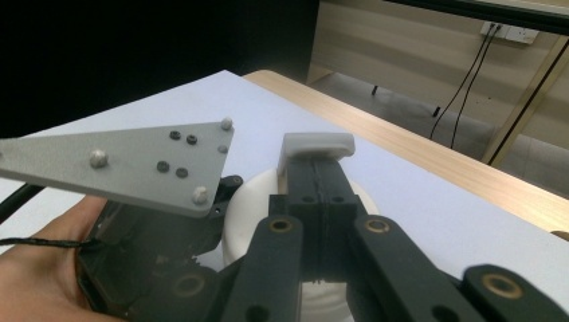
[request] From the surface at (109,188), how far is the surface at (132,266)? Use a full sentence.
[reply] A string stretched from the surface at (109,188) to the surface at (132,266) would measure 0.050 metres.
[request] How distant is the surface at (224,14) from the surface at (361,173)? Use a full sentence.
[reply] In the real scene, the surface at (361,173) and the surface at (224,14) are separated by 0.747 metres, point to point.
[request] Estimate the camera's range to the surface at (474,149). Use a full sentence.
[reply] The surface at (474,149) lies at roughly 1.526 metres from the camera.
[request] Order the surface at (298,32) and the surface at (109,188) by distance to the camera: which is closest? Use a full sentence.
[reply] Of the two, the surface at (298,32) and the surface at (109,188), the one nearest the camera is the surface at (109,188).
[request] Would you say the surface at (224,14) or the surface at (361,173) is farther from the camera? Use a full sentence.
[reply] Comparing how far the surface at (224,14) and the surface at (361,173) are from the camera, the farther is the surface at (224,14).
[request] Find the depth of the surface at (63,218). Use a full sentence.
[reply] The range from the camera to the surface at (63,218) is 0.144 metres.
